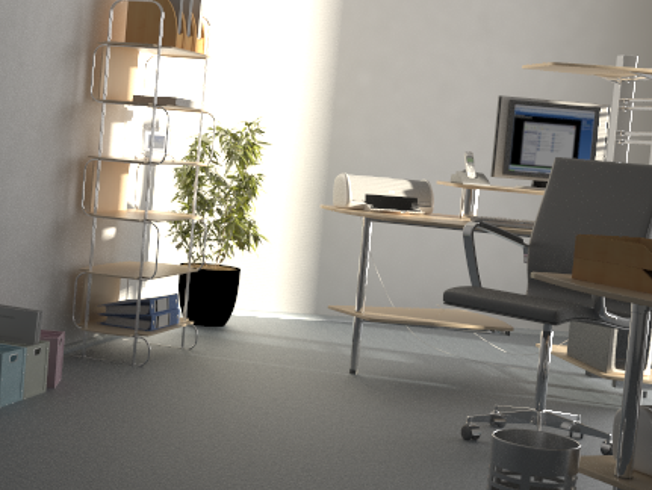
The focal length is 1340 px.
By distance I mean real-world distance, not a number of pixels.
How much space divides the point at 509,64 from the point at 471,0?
1.42 ft

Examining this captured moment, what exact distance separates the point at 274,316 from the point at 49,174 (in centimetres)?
240

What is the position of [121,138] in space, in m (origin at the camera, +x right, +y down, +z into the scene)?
(-0.97, -0.50, 6.28)

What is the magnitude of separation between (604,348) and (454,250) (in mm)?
2067

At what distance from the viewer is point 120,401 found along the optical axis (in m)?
4.98

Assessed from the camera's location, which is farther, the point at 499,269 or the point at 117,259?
the point at 499,269

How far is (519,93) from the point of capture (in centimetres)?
792

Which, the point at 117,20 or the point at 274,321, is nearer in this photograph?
the point at 117,20

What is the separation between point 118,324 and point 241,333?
117cm

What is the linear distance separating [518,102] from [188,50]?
1547mm

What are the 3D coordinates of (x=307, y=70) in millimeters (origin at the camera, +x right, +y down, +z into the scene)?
(-106, -998, 7653)

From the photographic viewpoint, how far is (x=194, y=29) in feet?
19.8

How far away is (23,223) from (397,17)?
10.1ft

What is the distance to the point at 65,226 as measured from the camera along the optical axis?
19.0ft

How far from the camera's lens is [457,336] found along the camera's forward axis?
7.66 metres

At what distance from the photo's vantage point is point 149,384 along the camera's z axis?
535 cm

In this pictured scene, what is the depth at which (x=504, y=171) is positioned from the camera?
6262 millimetres

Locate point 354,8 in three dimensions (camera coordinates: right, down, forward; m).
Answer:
(0.16, -1.35, 7.68)

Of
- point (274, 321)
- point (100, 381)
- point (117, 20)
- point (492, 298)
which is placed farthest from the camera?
point (274, 321)

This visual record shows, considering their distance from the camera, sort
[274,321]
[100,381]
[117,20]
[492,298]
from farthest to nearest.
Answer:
[274,321]
[117,20]
[100,381]
[492,298]

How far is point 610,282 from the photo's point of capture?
135 inches

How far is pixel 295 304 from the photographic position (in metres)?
7.77
